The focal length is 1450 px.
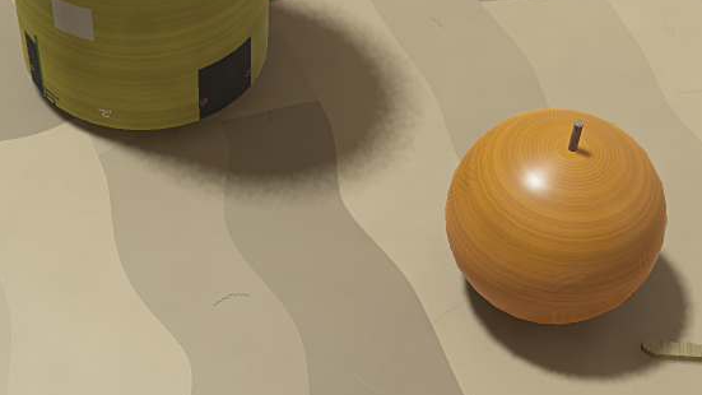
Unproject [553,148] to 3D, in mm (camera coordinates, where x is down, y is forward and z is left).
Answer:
(-14, 404, -56)

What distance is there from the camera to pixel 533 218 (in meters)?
0.397

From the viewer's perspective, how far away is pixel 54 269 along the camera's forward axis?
44.0 cm

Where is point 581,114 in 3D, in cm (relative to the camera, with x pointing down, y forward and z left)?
(-2.4, 42.0, -6.6)

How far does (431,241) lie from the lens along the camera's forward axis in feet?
1.495

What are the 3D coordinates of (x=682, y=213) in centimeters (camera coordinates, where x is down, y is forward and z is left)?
(0.5, 46.9, -10.6)

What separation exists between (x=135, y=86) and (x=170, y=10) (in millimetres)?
33

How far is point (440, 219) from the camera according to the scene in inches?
18.17

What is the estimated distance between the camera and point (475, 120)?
1.610 ft

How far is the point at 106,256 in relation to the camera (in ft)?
1.457

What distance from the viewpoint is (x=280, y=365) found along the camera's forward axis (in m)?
0.422

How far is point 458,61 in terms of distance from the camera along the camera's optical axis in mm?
508

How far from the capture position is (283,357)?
42.4cm
